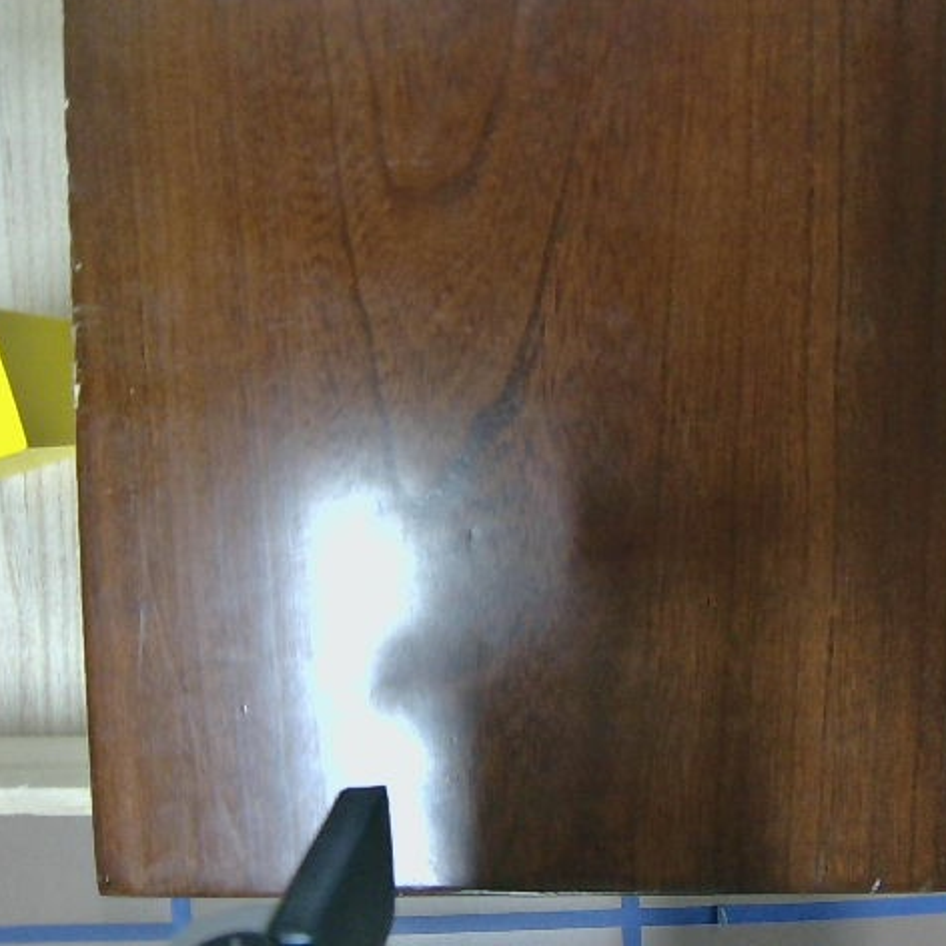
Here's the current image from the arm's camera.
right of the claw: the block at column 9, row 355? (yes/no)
No.
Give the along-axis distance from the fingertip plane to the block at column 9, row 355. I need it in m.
Around 0.161 m forward.
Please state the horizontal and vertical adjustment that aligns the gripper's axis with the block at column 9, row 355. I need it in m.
Move the gripper 0.211 m left and 0.078 m up.
